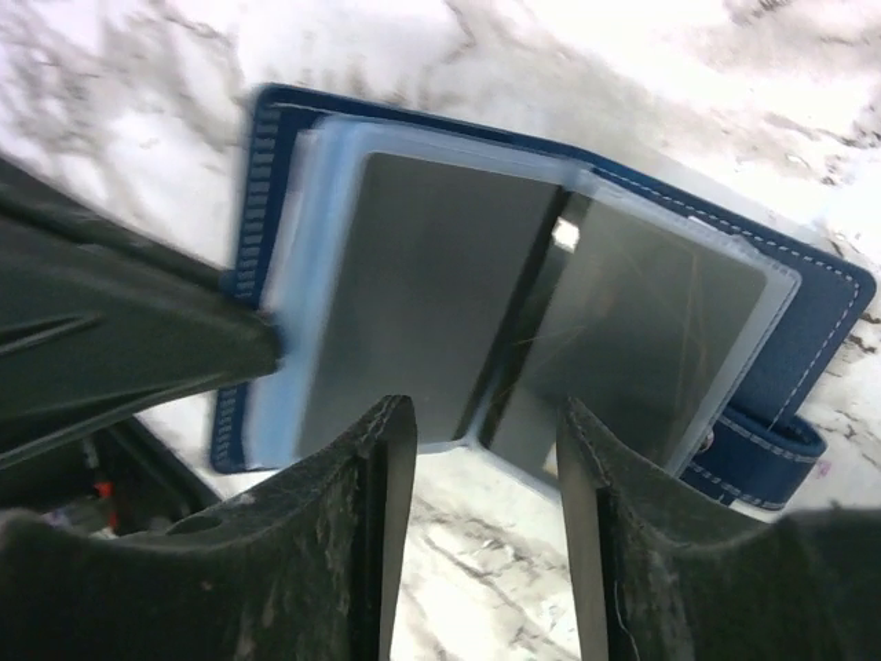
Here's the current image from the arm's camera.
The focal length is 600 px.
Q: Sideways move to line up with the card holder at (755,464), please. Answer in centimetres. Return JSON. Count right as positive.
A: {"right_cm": 6.9}
